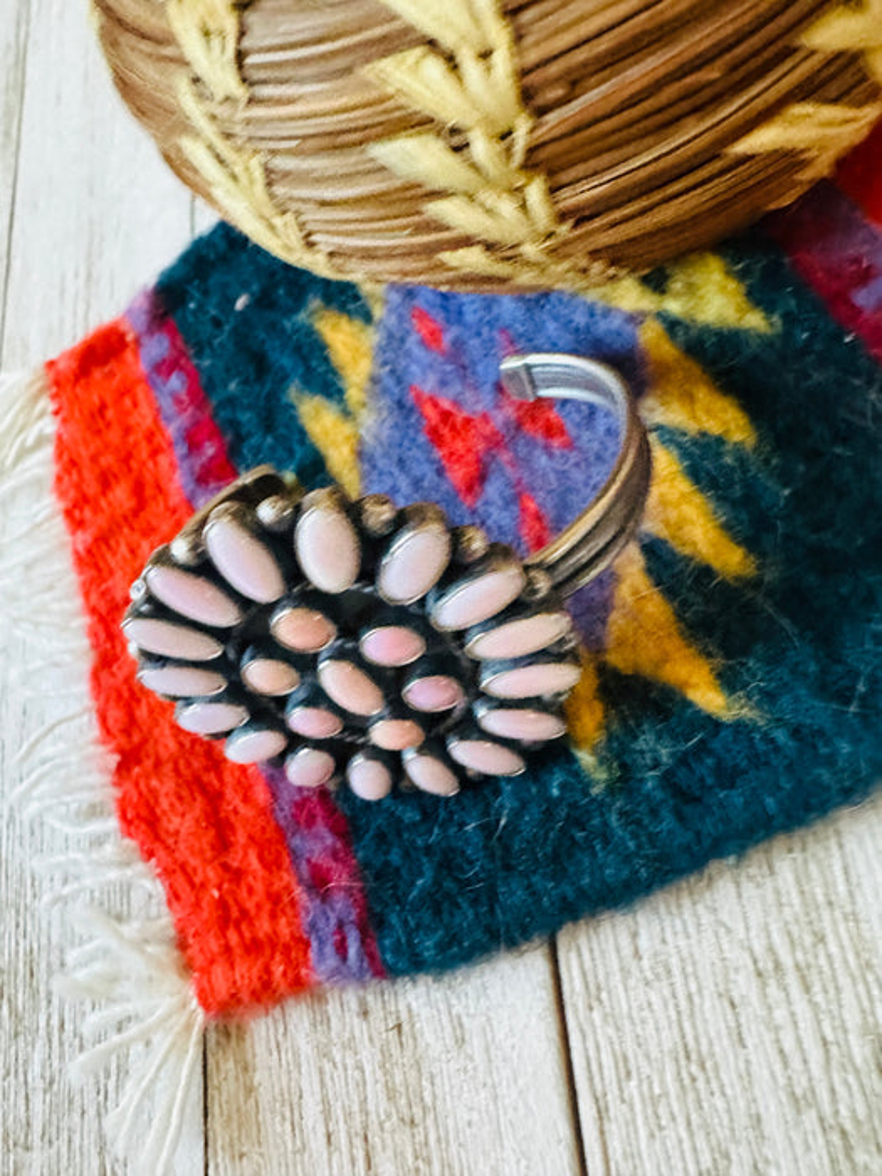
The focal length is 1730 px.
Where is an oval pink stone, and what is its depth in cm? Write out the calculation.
Pixel: (519, 637)
Edge pixels: (466, 651), (568, 624)
Apparent size = sqrt((568 - 466)**2 + (651 - 624)**2) = 106 px
True size ~ 1.3 cm
Depth = focal length * true size / apparent size = 1730 * 1.3 / 106 = 21.2 cm
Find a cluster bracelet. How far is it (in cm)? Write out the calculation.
Pixel: (380, 617)
Edge pixels: (148, 687), (627, 541)
Apparent size = sqrt((627 - 148)**2 + (687 - 541)**2) = 501 px
True size ~ 6.3 cm
Depth = focal length * true size / apparent size = 1730 * 6.3 / 501 = 21.8 cm
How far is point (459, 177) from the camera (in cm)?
20.6
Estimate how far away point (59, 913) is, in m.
0.254
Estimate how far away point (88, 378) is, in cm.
30.0
